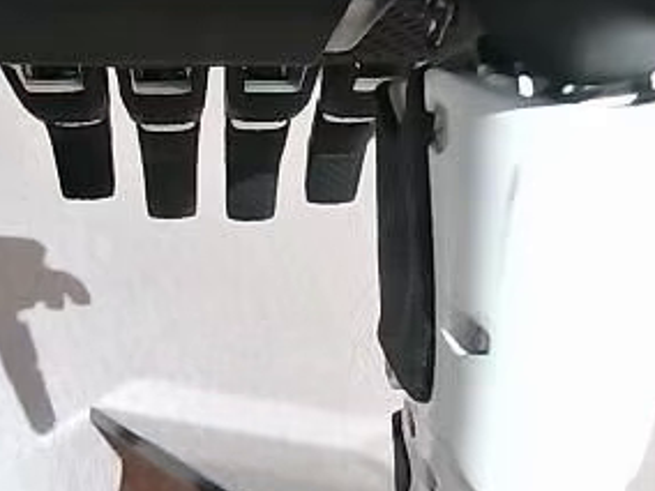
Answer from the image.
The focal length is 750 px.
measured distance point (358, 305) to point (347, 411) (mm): 104
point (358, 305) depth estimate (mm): 746
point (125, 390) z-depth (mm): 607
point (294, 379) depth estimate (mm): 693
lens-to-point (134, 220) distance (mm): 642
